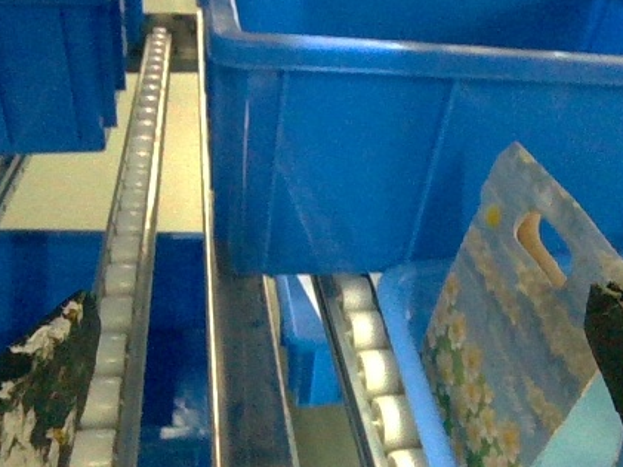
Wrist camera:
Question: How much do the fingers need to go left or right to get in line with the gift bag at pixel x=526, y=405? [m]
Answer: Around 0.089 m right.

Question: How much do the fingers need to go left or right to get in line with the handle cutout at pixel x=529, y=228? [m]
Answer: Around 0.097 m right.

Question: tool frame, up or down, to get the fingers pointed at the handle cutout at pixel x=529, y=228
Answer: Shift down.

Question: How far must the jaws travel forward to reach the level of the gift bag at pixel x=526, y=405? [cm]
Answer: About 9.4 cm.

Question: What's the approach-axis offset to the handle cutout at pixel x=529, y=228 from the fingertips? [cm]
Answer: Roughly 14.7 cm ahead of the tips.

